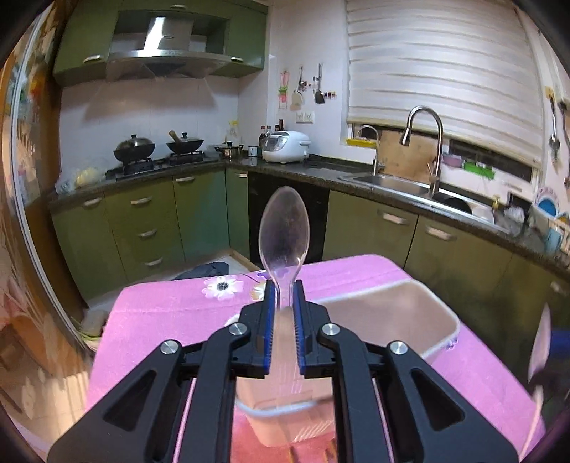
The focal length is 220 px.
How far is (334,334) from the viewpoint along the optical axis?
0.077 meters

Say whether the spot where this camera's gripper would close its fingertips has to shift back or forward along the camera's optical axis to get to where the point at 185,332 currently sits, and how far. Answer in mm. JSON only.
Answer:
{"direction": "forward", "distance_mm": 144}

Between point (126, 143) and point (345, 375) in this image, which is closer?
point (345, 375)

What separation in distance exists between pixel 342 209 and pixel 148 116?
66.05 inches

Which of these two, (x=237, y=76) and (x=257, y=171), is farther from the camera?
(x=237, y=76)

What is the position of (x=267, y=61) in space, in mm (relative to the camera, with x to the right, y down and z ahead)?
(-134, -1516, 1485)

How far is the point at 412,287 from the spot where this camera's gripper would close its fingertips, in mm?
99

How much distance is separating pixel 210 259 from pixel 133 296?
1.406 metres

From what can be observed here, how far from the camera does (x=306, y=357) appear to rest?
0.225ft

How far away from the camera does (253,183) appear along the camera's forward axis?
4.318 ft

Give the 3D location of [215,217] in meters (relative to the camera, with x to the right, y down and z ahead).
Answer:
(-0.507, -0.123, 1.590)

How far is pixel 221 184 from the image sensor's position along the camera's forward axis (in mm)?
1523

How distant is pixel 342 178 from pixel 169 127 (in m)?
1.522

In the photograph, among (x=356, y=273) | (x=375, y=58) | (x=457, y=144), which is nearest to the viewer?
(x=356, y=273)

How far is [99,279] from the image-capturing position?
1.049 metres

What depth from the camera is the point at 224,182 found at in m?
1.536

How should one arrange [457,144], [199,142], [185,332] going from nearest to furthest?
1. [185,332]
2. [457,144]
3. [199,142]

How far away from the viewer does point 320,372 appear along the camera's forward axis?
2.59 inches

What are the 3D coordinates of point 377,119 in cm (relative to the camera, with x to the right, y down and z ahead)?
(62.1, -74.9, 120.8)

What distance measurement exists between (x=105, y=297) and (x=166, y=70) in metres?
1.730

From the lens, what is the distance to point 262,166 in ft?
4.095

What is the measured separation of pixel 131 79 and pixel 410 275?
2.264 m

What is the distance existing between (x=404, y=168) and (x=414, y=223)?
569mm

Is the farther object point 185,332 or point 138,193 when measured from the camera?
point 138,193

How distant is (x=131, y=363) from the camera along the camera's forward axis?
0.663ft

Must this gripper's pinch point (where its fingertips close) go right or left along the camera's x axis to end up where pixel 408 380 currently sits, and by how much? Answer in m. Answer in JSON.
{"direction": "right", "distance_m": 0.038}

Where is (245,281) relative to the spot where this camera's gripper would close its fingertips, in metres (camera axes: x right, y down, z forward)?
(-0.069, 0.053, 0.268)
